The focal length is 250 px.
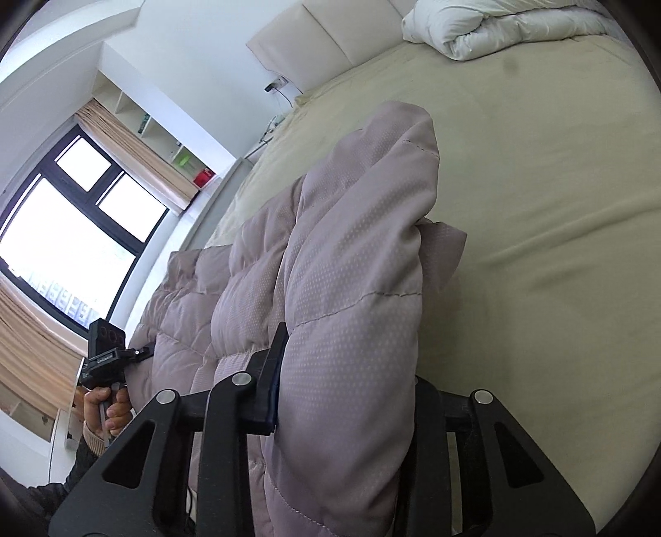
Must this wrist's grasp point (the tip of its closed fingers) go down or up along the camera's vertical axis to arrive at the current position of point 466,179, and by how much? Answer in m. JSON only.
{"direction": "up", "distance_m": 0.143}

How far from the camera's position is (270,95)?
62.71 inches

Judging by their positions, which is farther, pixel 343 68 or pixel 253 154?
pixel 253 154

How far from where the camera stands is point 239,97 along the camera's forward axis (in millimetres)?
1628

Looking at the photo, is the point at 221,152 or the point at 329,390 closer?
the point at 329,390

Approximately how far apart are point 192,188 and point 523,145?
2.472m

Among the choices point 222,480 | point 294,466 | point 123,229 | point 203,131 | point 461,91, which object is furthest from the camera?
point 123,229

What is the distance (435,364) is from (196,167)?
2457 mm

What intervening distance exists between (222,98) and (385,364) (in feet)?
7.277

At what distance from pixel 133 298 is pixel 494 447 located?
248.2 centimetres

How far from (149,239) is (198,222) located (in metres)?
1.098

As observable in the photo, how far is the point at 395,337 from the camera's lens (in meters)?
0.068

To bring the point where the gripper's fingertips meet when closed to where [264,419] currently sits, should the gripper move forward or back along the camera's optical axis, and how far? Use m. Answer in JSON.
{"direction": "back", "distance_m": 0.064}

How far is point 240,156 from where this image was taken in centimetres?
181.0

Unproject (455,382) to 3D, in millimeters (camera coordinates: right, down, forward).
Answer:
(96, 83, 158)

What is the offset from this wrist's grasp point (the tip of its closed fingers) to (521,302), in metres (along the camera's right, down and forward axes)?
(0.152, -0.010, 0.027)

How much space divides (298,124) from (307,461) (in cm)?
118.3

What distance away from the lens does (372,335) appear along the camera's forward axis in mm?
69

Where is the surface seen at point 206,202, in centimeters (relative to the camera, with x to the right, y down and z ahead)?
(-78.9, -44.4, 156.9)

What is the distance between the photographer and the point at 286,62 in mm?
1256

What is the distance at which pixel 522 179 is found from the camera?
21.0 cm

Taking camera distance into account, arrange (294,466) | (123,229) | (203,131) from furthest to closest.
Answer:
(123,229)
(203,131)
(294,466)

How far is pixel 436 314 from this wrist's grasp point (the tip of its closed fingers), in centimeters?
11.6

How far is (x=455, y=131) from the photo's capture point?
1.100 feet

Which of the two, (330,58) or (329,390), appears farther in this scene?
(330,58)

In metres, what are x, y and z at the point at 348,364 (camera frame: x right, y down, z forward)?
(0.007, 0.026, 0.067)

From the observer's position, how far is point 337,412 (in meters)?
0.063
